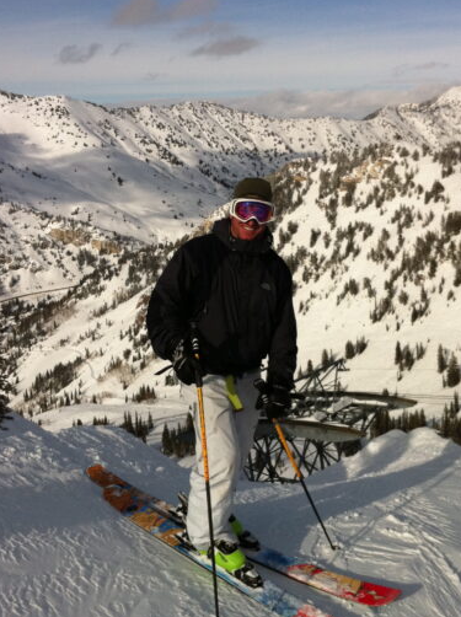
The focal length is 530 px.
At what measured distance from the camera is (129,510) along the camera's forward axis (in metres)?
5.21

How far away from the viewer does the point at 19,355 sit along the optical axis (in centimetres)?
6676

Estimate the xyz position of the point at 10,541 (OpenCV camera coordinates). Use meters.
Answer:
(-1.65, 1.74, 4.05)

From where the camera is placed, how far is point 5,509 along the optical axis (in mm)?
4544

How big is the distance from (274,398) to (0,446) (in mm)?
3442

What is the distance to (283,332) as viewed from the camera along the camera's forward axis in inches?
176

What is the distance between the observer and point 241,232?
4333mm

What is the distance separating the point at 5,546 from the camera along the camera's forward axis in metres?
3.97

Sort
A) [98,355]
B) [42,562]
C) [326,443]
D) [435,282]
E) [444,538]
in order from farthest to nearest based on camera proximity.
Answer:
[98,355] > [435,282] > [326,443] > [444,538] > [42,562]

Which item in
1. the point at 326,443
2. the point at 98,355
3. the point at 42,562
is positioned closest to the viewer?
the point at 42,562

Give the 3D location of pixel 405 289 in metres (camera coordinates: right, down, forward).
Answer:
(8.45, -0.94, 25.69)

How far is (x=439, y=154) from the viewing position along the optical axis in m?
36.3

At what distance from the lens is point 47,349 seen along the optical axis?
63.5 metres

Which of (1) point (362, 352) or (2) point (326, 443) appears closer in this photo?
(2) point (326, 443)

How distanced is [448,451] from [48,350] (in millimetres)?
60086

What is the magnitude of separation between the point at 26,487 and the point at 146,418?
1760 cm

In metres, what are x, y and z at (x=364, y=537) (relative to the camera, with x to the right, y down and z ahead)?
(1.24, 2.12, 5.04)

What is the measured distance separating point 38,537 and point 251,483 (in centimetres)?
387

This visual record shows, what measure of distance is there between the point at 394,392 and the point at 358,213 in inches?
718

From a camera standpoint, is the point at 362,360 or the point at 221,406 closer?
the point at 221,406

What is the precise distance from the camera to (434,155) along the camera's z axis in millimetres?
36931

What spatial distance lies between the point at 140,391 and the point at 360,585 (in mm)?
26384

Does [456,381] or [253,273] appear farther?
[456,381]
